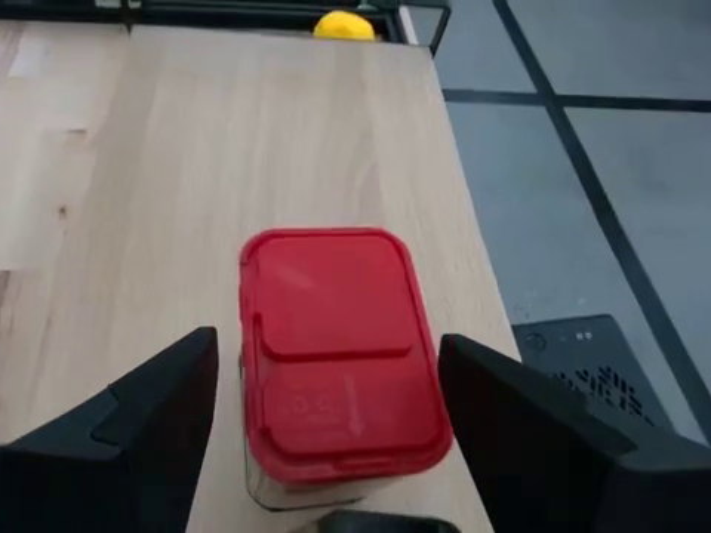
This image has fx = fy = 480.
<question>Report the depth value at the red square tin at x=338, y=348.</question>
<answer>0.113 m</answer>
